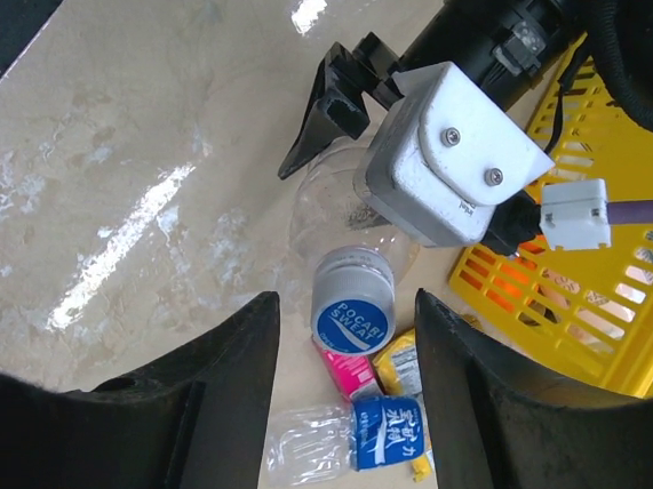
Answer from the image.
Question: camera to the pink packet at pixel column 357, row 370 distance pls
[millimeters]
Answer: about 455 mm

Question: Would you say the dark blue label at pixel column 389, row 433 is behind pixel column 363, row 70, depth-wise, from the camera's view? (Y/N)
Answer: Y

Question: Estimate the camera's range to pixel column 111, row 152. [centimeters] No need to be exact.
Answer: about 34 cm

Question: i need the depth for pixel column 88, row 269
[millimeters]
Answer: about 358 mm

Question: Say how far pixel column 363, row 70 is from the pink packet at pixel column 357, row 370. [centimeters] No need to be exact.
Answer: about 32 cm

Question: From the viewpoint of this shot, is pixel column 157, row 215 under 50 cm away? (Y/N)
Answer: Y

